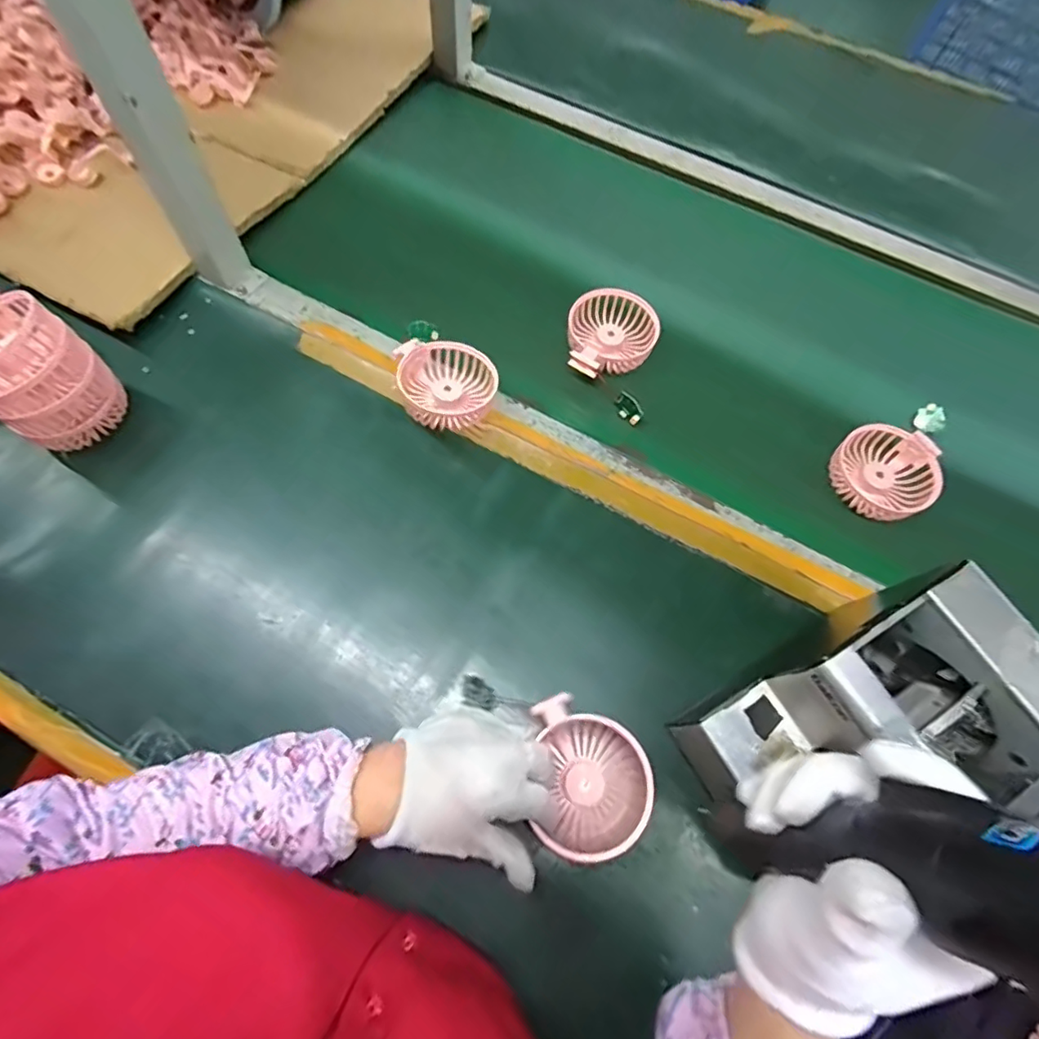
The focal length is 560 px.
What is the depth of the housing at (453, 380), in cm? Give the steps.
Edge pixels: (395, 384), (498, 384)
Actual span ≈ 9.7 cm
Span in pixels = 498 − 395 = 103 px
Depth = focal length × actual span / span in pixels = 560 × 9.7 / 103 = 52.7 cm
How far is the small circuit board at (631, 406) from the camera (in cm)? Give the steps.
Edge pixels: (615, 399), (642, 419)
Actual span ≈ 3.3 cm
Span in pixels = √((642 − 615)² + (419 − 399)²) = 34 px
Depth = focal length × actual span / span in pixels = 560 × 3.3 / 34 = 54.4 cm
